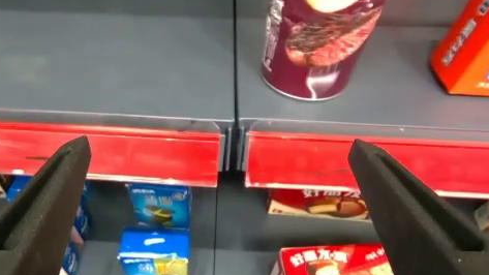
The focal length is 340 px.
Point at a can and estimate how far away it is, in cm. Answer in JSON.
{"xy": [327, 4], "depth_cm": 19.2}
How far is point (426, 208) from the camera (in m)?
0.090
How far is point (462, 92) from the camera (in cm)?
24.1
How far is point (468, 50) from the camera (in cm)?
22.5
